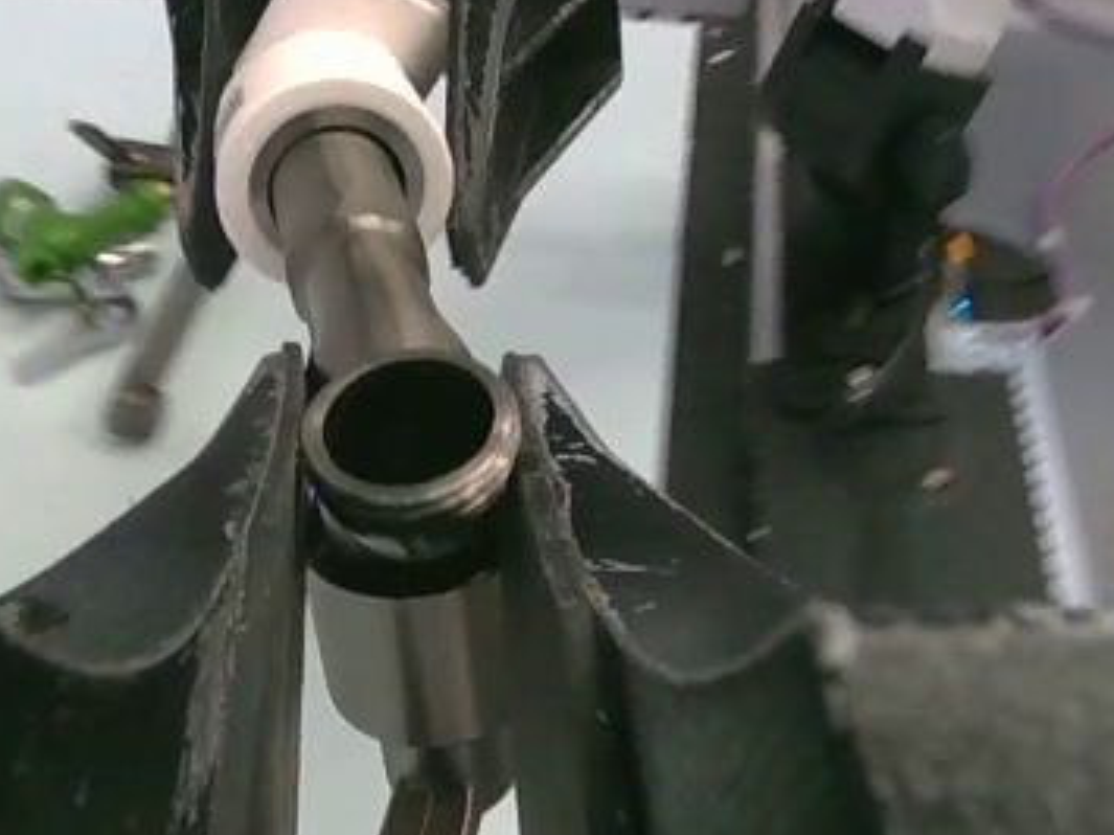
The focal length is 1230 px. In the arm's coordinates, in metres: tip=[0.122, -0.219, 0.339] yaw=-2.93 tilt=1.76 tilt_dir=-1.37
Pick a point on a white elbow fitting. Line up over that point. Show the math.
White elbow fitting: pixel (346, 51)
Going straight down, the gripper lands at: (416, 387)
Offset right in the image: about -0.011 m
Offset up in the image: about 0.063 m
Image right, in the arm's axes = (cos(yaw), sin(yaw)) = (cos(-2.93), sin(-2.93)) = (-0.978, -0.210)
Image up, in the arm's axes = (-sin(yaw), cos(yaw)) = (0.210, -0.978)
Move = offset right * image right + offset up * image up = -0.011 * (-0.978, -0.210) + 0.063 * (0.210, -0.978) = (0.024, -0.059) m
New position = tip + move = (0.122, -0.219) + (0.024, -0.059) = (0.146, -0.278) m
Length of the move = sqrt(0.024^2 + (-0.059)^2) = 0.064 m
Already lined up (within 0.02 m)? 0.064 >= 0.02, so no
